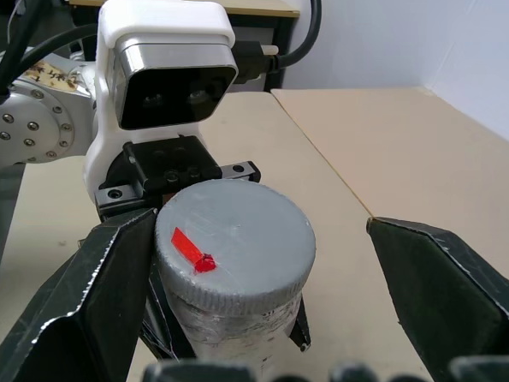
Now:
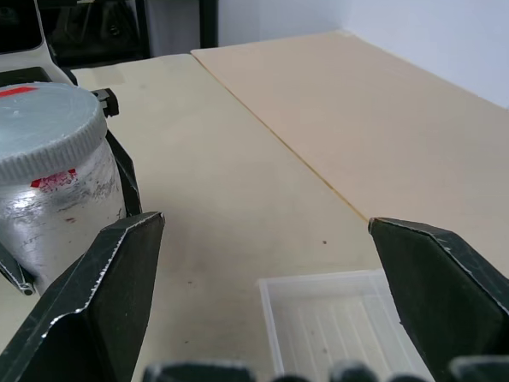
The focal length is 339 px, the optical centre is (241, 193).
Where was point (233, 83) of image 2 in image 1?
[314, 131]
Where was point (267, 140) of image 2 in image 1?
[350, 202]
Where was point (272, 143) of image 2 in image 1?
[356, 206]
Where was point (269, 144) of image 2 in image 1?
[353, 207]
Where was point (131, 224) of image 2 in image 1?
on the gripper
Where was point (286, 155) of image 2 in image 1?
hidden
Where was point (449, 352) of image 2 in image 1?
on the gripper
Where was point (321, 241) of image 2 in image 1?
hidden
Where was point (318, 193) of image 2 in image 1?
hidden
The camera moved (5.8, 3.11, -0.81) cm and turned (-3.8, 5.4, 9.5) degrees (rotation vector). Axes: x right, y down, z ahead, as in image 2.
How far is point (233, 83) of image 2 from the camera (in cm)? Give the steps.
Match in image 1: (314, 131)
Lens distortion: small
Corrected for the turn = (314, 131) rotated by (3.8, -5.4, -9.5) degrees = (269, 100)
Shift in x = 269 - 233 = 36 px
Pixels from centre = 269 - 241 = 28 px
Depth = (focal length * move right - pixels from centre * move ahead) / shift = (339 * 5.8 - 28 * (-0.81)) / 36 = (1966.2 - (-22.68)) / 36 = 1988.88 / 36 = 55.2 cm
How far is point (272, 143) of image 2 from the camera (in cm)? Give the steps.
Match in image 1: (356, 206)
Lens distortion: small
Corrected for the turn = (356, 206) rotated by (3.8, -5.4, -9.5) degrees = (320, 167)
Shift in x = 320 - 272 = 48 px
Pixels from centre = 320 - 241 = 79 px
Depth = (focal length * move right - pixels from centre * move ahead) / shift = (339 * 5.8 - 79 * (-0.81)) / 48 = (1966.2 - (-63.99)) / 48 = 2030.19 / 48 = 42.3 cm
